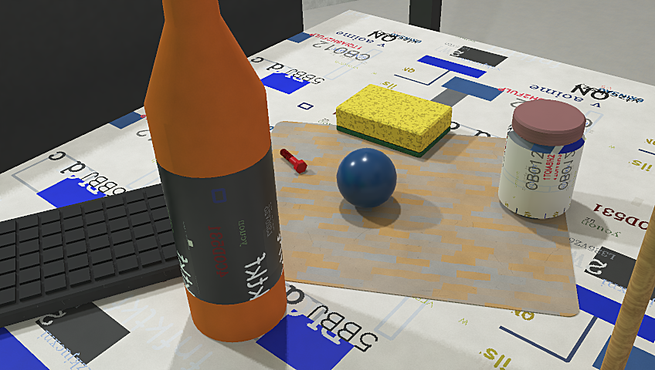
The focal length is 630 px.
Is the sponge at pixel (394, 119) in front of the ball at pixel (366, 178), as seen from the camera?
No
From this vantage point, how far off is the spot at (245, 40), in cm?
105.1 cm
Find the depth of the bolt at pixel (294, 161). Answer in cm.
65.7 cm
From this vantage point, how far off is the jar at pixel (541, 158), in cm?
53.7 cm
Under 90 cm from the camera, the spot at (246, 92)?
Yes
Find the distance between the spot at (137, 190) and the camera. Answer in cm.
61.0 cm
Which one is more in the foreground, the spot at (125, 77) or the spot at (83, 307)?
The spot at (83, 307)
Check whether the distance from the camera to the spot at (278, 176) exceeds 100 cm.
No
